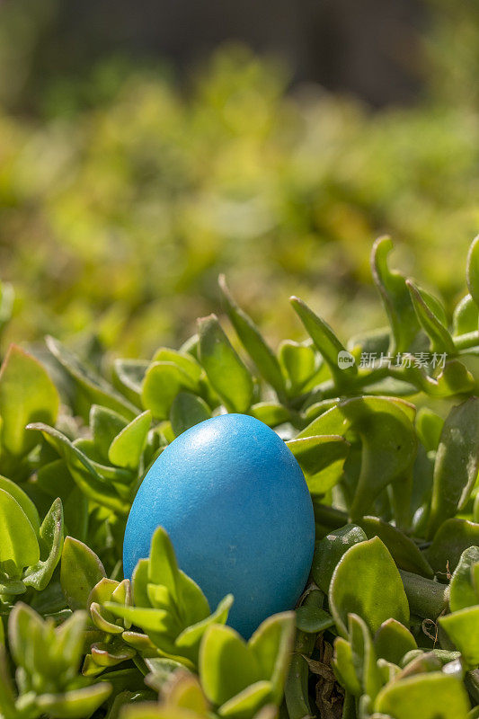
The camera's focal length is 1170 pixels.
physical length of the pointed green leaf at (x=253, y=341) ... 0.04 m
required jaw opening for the blue easter egg at (x=229, y=517) ... 0.05 m
range to the plant stem at (x=425, y=595) ... 0.28 m
